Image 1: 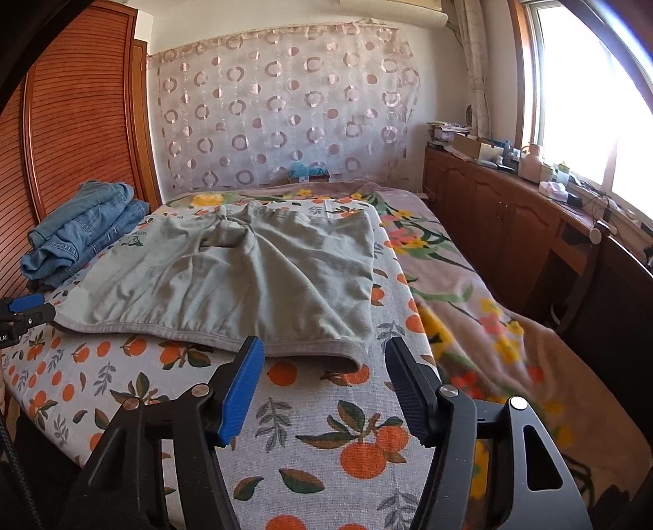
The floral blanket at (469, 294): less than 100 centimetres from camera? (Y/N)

Y.

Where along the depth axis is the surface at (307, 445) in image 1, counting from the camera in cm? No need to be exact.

Approx. 12 centimetres.

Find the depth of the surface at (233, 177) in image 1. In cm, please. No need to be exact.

Approx. 198 centimetres.

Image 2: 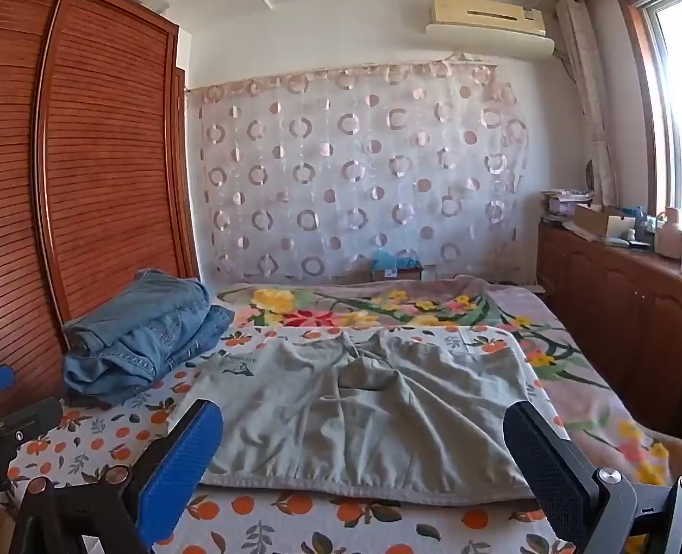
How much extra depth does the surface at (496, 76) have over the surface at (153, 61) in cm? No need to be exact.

Approx. 74 centimetres.

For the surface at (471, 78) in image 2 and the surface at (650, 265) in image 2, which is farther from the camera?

The surface at (471, 78) in image 2.

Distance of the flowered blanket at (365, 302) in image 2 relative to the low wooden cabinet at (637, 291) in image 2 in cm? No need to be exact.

Approx. 119 centimetres.

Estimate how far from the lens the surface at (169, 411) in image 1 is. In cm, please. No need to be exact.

Approx. 7 centimetres.

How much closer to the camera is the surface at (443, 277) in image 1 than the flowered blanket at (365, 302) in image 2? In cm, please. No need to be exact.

63 centimetres.

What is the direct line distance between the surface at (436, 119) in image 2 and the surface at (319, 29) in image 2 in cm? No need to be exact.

Approx. 106 centimetres.

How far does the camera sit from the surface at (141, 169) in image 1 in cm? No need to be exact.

Approx. 106 centimetres.

